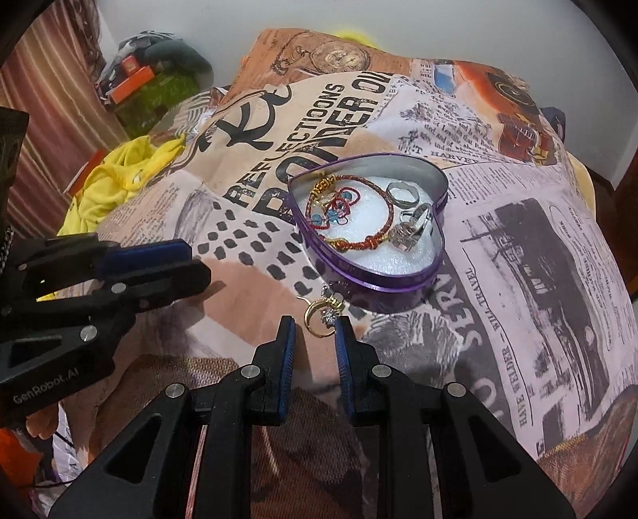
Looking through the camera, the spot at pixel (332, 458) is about 84 mm away.
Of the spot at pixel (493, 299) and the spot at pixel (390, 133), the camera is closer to the spot at pixel (493, 299).
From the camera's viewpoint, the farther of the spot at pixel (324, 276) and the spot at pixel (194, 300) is the spot at pixel (324, 276).
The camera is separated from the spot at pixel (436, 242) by 106 mm.
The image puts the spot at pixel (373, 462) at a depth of 80 mm.
